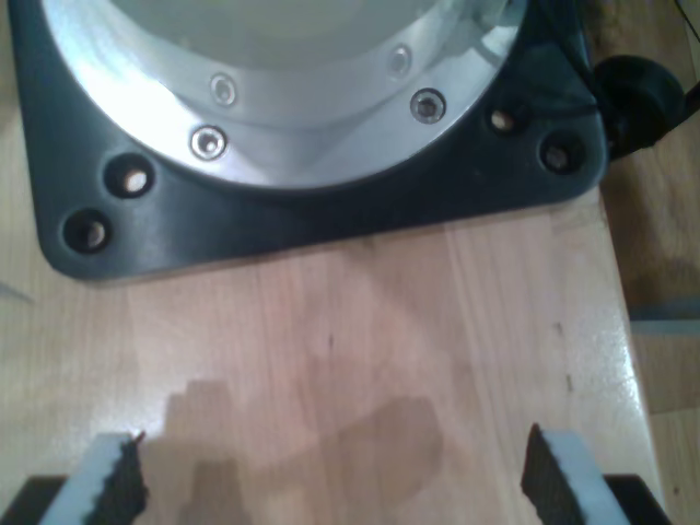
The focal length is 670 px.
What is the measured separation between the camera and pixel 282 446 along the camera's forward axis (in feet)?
0.564

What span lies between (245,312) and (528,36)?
0.098m

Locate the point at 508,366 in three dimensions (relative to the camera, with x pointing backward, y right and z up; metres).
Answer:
(-0.176, 0.041, -0.026)

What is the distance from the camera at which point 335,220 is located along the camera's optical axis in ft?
0.531

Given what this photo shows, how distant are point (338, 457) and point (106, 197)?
0.089 m

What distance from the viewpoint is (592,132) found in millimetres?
177

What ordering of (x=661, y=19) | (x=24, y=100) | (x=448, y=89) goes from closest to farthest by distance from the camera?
(x=448, y=89) → (x=24, y=100) → (x=661, y=19)

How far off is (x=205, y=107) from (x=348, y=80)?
33mm

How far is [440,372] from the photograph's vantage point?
0.574 feet

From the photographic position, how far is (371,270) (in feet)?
0.578

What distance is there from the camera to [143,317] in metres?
0.173

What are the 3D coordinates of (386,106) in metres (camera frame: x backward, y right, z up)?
(-0.132, 0.007, 0.032)

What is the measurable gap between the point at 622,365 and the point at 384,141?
0.288 feet

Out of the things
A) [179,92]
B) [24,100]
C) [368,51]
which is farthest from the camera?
[24,100]

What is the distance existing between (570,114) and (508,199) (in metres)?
0.028

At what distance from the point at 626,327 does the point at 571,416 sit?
0.091ft

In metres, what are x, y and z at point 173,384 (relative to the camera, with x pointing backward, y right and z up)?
(-0.172, -0.046, -0.030)

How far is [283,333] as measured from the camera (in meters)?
0.174

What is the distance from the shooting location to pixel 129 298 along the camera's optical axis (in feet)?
0.568

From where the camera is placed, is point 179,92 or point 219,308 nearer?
point 179,92

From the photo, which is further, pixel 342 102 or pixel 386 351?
pixel 386 351

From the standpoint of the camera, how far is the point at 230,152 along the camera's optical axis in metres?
0.156
